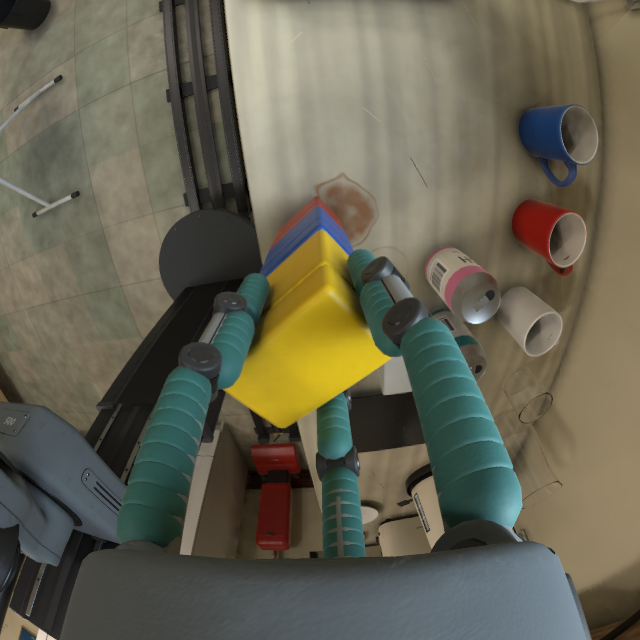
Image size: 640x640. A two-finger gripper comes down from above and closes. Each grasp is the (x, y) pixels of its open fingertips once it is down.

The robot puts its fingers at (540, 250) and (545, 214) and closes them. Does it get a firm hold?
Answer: No

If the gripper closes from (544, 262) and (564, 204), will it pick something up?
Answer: Yes

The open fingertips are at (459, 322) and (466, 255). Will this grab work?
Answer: Yes

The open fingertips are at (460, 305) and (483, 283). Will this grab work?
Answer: No

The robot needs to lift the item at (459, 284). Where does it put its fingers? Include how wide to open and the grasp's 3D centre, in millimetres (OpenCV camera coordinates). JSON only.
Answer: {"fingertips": [[444, 316], [491, 264]], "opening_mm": 88, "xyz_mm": [180, -36, 344]}

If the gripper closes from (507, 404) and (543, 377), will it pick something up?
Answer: Yes

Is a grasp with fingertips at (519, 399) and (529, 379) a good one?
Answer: No

